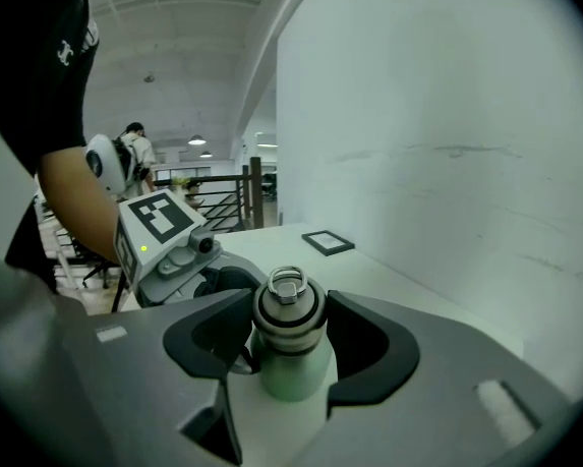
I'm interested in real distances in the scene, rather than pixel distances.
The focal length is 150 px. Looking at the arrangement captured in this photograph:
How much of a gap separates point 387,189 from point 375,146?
11.8cm

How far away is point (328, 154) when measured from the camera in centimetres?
50.2

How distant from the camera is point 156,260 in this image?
4.24 inches

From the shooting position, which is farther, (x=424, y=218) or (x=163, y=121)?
(x=163, y=121)

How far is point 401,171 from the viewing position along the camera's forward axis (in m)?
0.284

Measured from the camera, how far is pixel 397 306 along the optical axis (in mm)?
68

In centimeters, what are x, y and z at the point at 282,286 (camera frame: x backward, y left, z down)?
(-9.7, 0.6, 3.4)

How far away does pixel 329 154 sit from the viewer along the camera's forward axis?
49.6cm

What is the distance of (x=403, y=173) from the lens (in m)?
0.281

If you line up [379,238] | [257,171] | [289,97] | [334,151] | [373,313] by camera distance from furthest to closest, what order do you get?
[257,171], [289,97], [334,151], [379,238], [373,313]

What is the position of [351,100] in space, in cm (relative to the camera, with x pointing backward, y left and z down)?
(-34.3, -18.2, -39.5)

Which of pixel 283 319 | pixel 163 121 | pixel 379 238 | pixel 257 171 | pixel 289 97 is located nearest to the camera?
pixel 283 319

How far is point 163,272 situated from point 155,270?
0.035 feet

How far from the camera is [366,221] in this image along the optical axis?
1.341 feet

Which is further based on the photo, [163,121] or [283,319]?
[163,121]

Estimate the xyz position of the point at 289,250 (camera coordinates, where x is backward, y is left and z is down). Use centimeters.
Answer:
(-47.3, 0.6, 5.4)

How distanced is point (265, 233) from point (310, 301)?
0.534 metres

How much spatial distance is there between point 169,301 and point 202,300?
74 millimetres

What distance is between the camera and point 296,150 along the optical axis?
0.707 metres

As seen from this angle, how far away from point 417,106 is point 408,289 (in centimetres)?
39.1

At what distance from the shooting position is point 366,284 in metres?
0.312

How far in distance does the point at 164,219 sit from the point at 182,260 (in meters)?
0.046

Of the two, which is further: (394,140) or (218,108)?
(218,108)
